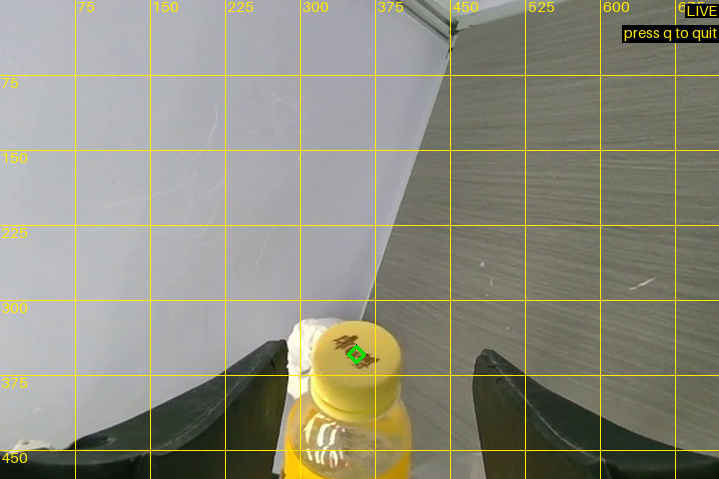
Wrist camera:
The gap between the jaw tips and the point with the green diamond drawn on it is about 2.5 cm.
